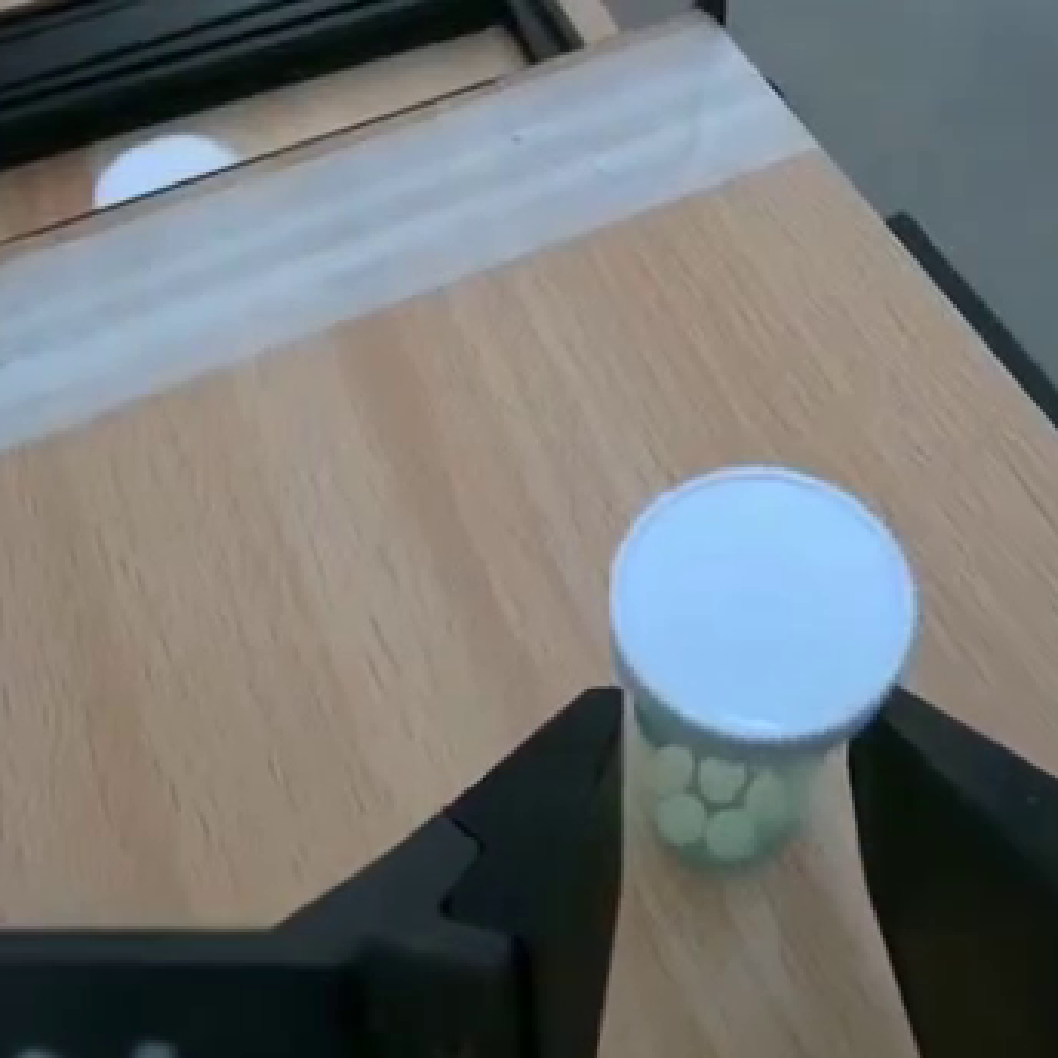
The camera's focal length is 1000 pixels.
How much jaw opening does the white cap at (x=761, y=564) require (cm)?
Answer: 2.6cm.
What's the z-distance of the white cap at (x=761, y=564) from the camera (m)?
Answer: 0.087m.
